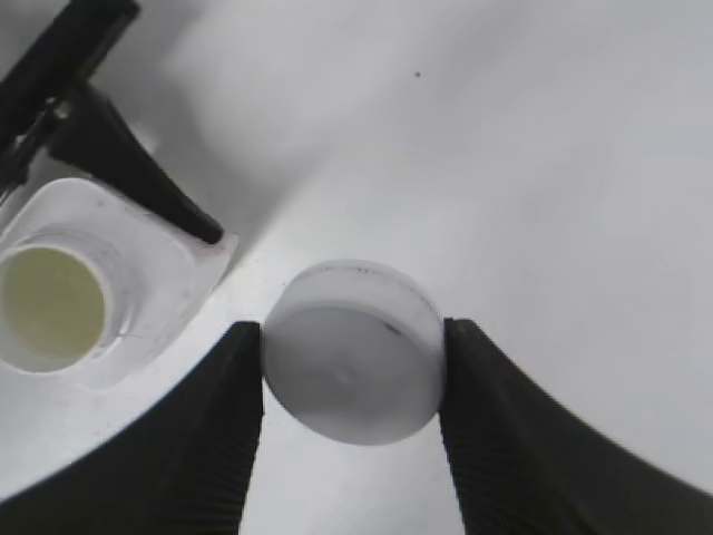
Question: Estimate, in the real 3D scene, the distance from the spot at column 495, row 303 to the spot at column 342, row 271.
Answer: approximately 18.6 centimeters

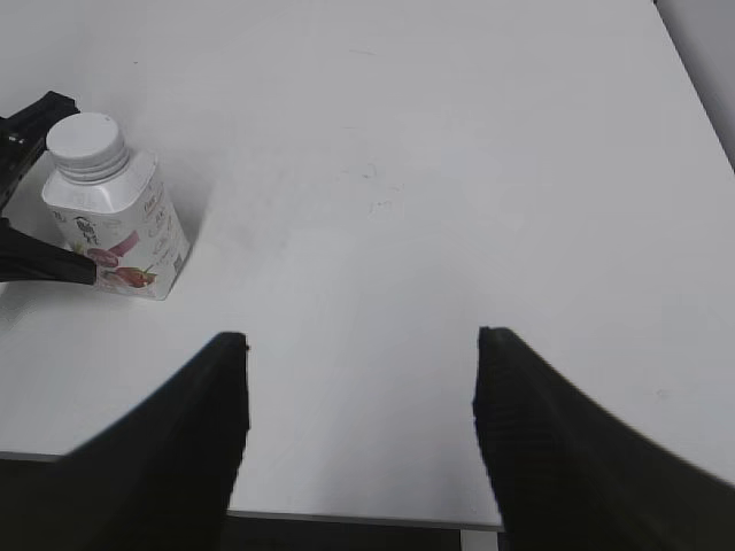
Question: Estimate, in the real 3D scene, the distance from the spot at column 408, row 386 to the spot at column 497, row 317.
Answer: approximately 8.2 centimeters

